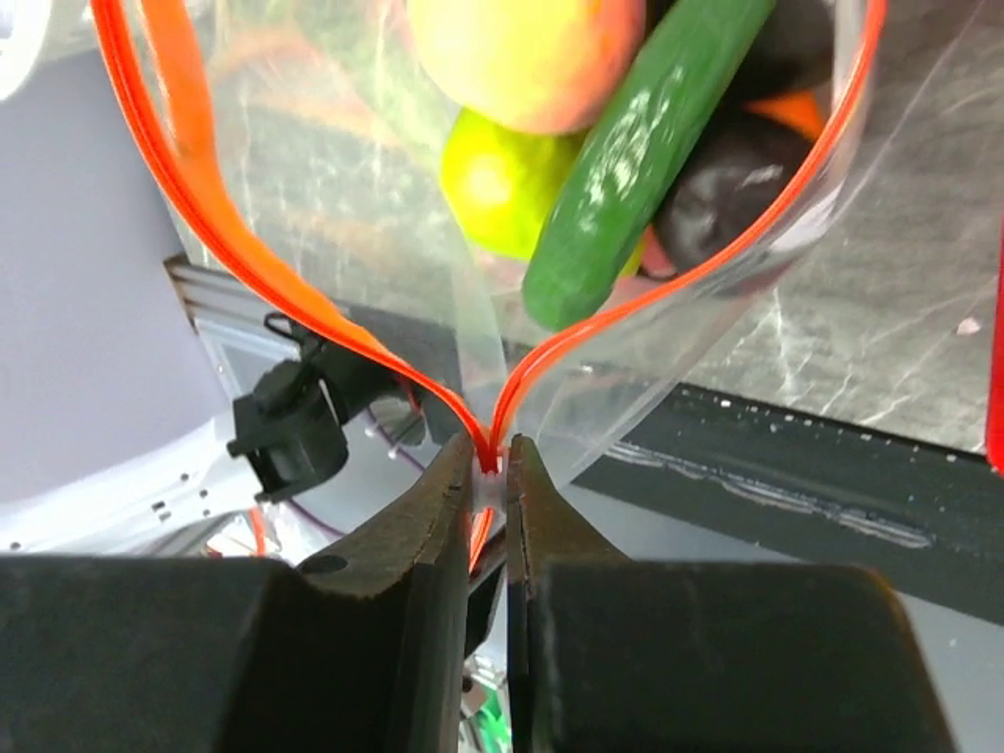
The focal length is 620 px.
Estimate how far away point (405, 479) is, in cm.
64.7
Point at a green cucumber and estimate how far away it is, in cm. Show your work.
Pixel: (643, 137)
Endpoints: (595, 126), (677, 173)
Apparent span = sqrt((677 - 595)^2 + (173 - 126)^2) = 95 px
Real span ≈ 2.7 cm
Distance = focal length * real span / apparent span = 620 * 2.7 / 95 = 17.6 cm
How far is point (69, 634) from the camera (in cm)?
3.2
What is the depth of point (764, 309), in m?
0.344
